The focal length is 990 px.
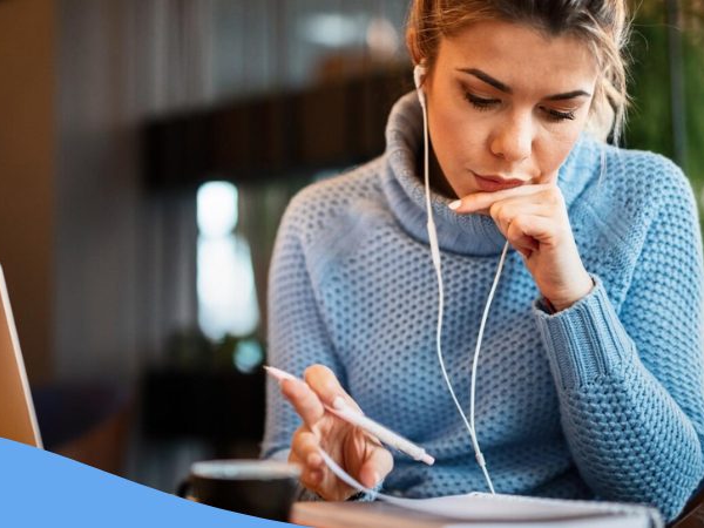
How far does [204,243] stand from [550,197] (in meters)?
3.23

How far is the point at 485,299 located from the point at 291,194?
2.55 m

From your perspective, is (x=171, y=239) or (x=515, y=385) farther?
(x=171, y=239)

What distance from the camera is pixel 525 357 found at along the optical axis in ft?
3.46

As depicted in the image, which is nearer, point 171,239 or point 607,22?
point 607,22

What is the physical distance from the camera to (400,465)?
3.59ft

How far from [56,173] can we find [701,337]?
319 centimetres

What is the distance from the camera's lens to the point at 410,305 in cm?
113

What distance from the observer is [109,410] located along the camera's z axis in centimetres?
299

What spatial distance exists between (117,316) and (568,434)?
3.29 m

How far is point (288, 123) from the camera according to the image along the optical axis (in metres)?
3.71

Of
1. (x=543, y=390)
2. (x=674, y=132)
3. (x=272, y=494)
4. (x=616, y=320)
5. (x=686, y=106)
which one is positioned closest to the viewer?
(x=272, y=494)

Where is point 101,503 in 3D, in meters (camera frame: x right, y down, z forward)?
(-0.16, 0.16, 0.65)

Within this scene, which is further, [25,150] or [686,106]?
[25,150]

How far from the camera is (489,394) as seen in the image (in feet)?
3.50

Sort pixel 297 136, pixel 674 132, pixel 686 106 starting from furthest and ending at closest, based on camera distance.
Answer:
1. pixel 297 136
2. pixel 686 106
3. pixel 674 132

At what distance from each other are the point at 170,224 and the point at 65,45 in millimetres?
828

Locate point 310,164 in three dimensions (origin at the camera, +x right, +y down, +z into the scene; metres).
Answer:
(-0.16, -0.37, 3.68)

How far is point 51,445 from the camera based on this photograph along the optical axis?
2.83 m

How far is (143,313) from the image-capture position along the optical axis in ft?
13.4

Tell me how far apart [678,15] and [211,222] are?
2.73 meters

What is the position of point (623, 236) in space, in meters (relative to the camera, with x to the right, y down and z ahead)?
(0.28, -0.03, 1.01)

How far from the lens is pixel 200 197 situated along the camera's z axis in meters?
4.01
